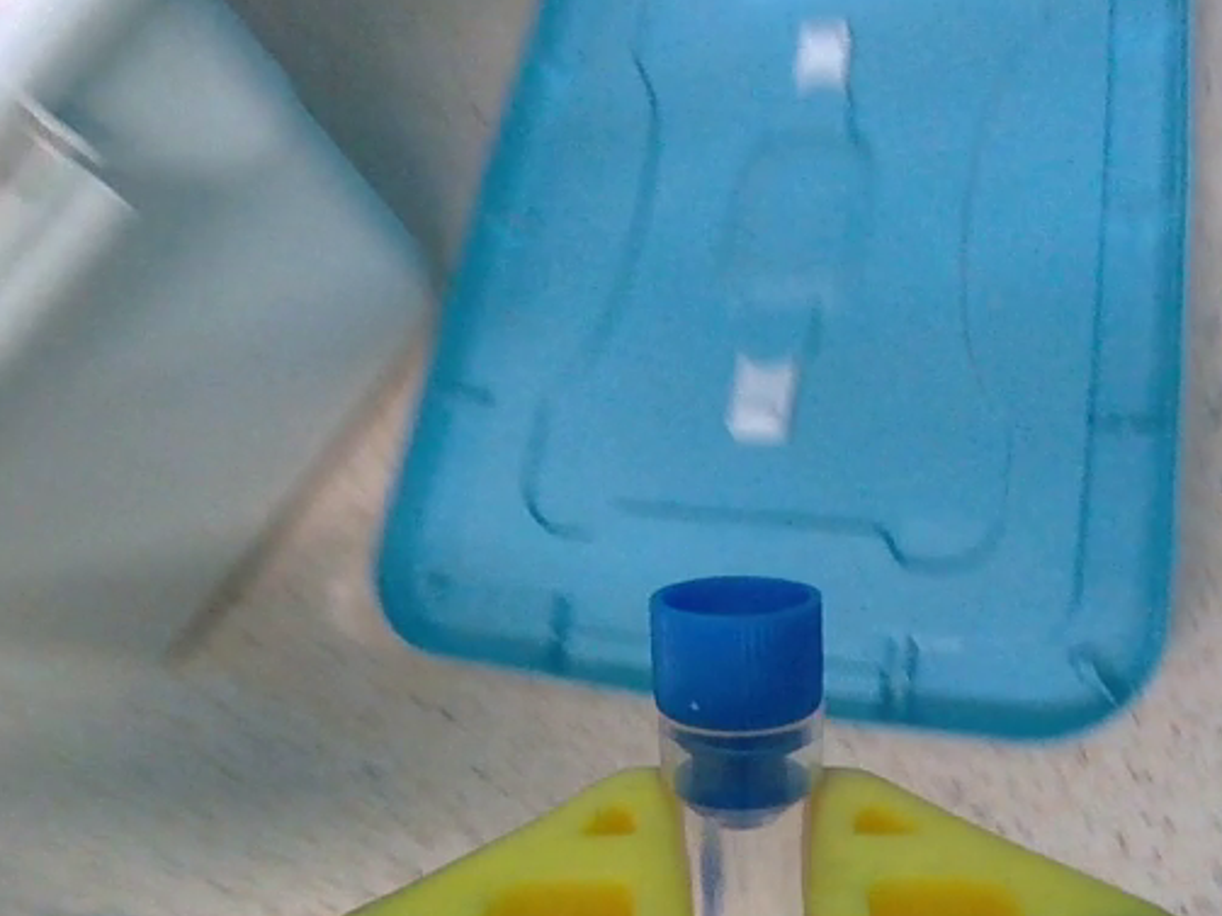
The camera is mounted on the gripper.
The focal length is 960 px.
> Would a gripper entering from the right border of the photo reach the blue lid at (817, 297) sooner than one entering from the left border?
yes
> If depth keying removed only the more distant of the blue cap at (737, 637) and the blue lid, would the blue lid stay in the picture?
no
